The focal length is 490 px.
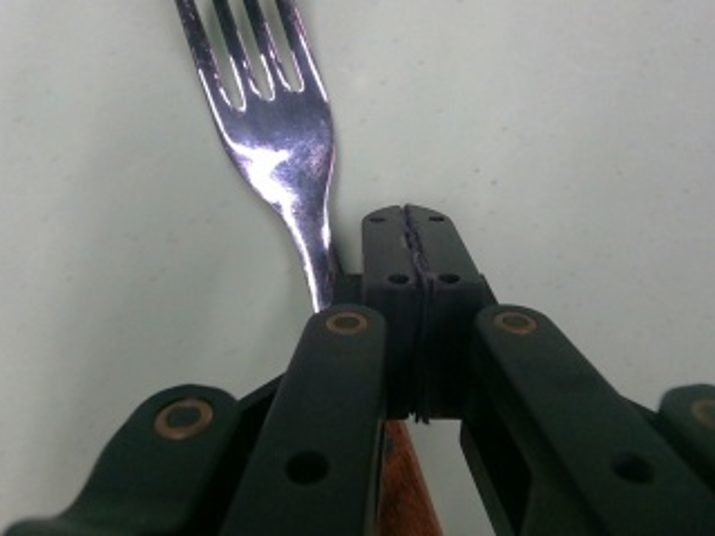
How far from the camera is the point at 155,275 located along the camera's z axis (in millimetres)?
106

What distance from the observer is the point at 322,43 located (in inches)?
4.18

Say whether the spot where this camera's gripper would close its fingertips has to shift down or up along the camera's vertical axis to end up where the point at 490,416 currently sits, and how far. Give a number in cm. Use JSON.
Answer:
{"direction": "down", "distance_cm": 2.0}

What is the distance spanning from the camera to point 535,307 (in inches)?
4.44

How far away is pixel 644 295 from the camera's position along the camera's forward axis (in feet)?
0.38

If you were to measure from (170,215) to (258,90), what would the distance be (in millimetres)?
33

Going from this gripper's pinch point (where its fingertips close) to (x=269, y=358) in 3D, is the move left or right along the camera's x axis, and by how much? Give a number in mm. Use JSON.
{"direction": "left", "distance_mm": 32}

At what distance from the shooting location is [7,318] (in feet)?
0.34

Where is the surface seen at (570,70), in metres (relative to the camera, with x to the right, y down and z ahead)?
(0.049, -0.046, 0.111)

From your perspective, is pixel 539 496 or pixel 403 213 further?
pixel 403 213

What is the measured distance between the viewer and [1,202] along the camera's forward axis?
0.10 meters

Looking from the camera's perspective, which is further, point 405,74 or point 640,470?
point 405,74

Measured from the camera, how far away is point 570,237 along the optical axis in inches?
4.44

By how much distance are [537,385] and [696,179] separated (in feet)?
0.28

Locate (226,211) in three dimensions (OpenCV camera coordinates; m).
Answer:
(-0.028, -0.012, 0.107)

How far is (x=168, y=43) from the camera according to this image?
0.10m

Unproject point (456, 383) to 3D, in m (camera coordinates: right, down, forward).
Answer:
(0.017, 0.019, 0.080)

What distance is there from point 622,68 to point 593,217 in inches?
1.40

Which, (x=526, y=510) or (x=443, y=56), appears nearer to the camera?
(x=526, y=510)

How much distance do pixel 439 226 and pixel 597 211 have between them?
4.4 centimetres

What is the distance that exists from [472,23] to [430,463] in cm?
10.0

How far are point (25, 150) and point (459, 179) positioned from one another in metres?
0.09

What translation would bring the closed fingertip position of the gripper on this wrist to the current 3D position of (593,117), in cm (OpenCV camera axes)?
(4.3, -3.7, 0.0)

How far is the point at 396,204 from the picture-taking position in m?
0.11

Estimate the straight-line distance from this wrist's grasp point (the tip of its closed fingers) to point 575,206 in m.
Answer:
0.04
